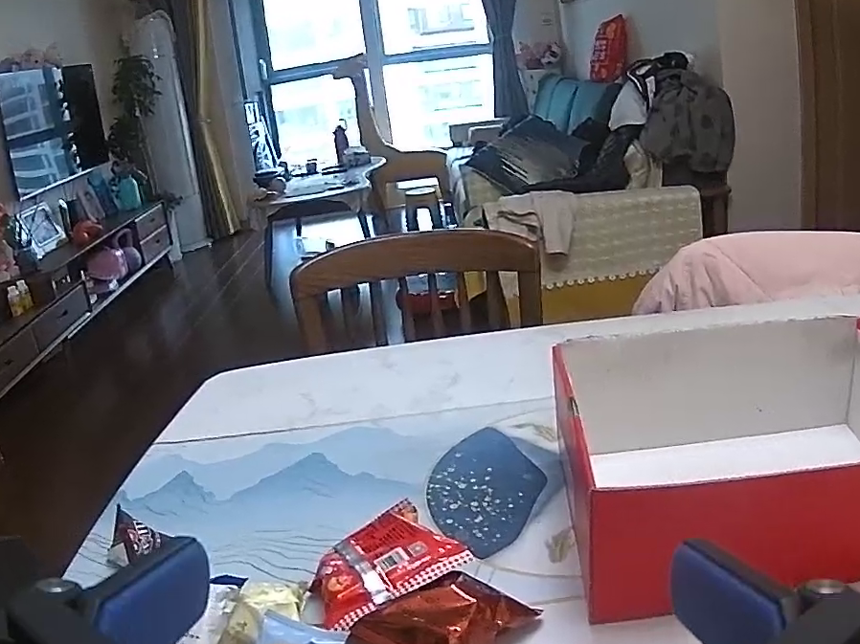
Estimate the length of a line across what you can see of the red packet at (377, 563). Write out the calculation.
Real size ≈ 8.4 cm
Edges: (320, 595), (435, 532)
Apparent size = √((435 - 320)² + (595 - 532)²) = 131 px
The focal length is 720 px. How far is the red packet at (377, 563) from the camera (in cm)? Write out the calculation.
Depth = focal length · real size / apparent size = 720 · 8.4 / 131 = 46.2 cm
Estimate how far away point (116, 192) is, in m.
4.136
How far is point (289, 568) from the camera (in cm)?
51.9
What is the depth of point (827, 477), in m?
0.370
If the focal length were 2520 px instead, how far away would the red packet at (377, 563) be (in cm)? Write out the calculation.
Depth = focal length · real size / apparent size = 2520 · 8.4 / 131 = 161.6 cm
